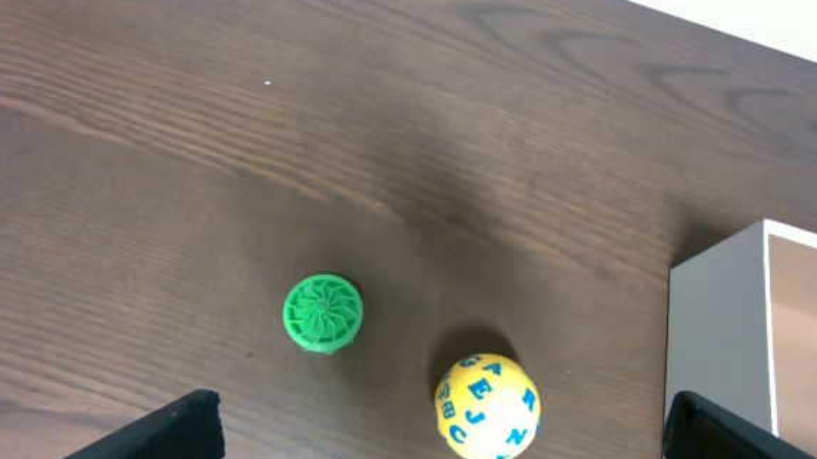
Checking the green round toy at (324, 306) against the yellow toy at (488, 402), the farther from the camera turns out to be the green round toy.
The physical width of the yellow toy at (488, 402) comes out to 6.1cm.
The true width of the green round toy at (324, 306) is 5.1cm.
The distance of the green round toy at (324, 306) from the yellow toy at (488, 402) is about 12.3cm.
